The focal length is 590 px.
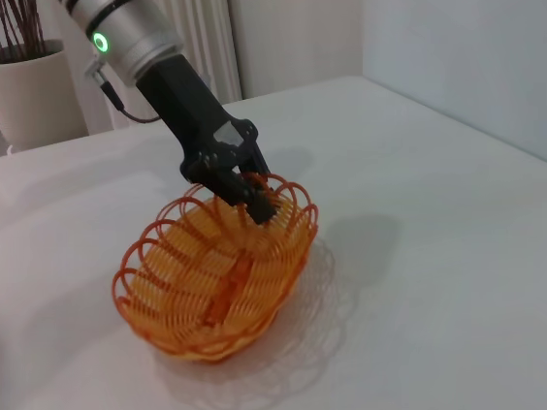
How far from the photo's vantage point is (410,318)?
1.256 ft

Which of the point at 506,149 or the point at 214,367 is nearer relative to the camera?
the point at 214,367

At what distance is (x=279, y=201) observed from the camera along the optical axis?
44.5 centimetres

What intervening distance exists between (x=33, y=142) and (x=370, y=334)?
1.709 meters

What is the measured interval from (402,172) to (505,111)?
0.427ft

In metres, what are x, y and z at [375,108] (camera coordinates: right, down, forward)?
(0.127, -0.121, 0.729)

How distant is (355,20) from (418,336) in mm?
577

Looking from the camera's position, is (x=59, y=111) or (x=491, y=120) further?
(x=59, y=111)

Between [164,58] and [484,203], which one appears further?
[484,203]

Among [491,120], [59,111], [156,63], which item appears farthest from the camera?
[59,111]

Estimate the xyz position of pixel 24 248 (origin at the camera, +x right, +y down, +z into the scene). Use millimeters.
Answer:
(-217, 38, 523)

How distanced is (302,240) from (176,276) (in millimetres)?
97

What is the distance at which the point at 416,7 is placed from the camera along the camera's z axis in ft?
2.258

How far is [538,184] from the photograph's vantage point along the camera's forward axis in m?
0.515

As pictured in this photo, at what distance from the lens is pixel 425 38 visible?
68.8 cm

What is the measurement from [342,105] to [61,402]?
51.2 centimetres

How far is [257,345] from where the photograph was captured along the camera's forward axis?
378mm

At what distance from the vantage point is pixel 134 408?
34.5 centimetres

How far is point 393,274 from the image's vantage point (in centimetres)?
42.5

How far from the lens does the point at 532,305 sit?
38.0cm

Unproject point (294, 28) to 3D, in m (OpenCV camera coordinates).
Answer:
(0.037, -0.308, 1.033)

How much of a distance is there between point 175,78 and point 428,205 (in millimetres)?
240

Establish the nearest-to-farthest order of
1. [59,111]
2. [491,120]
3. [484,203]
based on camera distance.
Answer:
[484,203] < [491,120] < [59,111]
